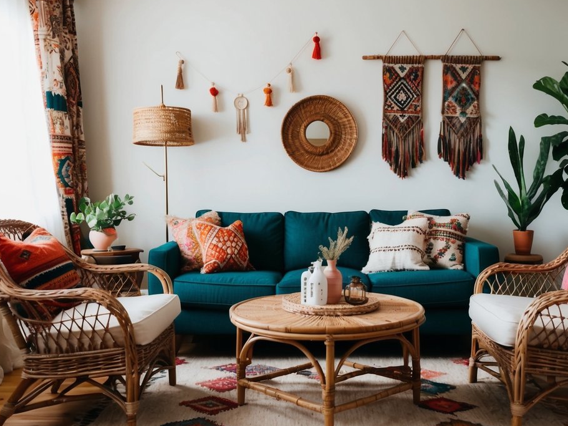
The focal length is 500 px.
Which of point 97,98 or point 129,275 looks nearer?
point 129,275

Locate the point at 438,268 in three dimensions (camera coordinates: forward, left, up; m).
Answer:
(3.24, -1.02, -0.37)

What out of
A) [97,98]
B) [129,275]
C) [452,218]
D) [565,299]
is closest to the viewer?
[565,299]

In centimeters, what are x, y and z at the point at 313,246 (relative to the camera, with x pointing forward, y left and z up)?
(355, -21, -24)

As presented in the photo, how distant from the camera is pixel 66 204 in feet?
11.9

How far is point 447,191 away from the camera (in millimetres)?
3875

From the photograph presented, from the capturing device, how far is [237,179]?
3989mm

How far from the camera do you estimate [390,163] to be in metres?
3.89

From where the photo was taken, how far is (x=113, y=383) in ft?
8.22

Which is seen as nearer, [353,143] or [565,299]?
[565,299]

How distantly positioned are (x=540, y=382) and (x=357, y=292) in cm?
116

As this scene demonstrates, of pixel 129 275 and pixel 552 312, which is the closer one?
pixel 552 312

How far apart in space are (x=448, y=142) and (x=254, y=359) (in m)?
2.20

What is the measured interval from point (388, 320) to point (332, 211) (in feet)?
6.59

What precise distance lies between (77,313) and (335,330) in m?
1.10

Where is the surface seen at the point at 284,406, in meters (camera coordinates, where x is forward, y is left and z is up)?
(2.30, 0.00, -0.89)

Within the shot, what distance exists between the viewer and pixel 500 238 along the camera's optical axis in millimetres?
3870

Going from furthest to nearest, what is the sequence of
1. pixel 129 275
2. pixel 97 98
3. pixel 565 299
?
pixel 97 98, pixel 129 275, pixel 565 299

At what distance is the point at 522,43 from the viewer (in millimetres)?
3835

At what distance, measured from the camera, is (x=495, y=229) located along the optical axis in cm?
386

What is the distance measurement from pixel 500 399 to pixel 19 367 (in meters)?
2.65

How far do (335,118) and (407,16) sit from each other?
953 mm

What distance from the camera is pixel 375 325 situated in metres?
1.92
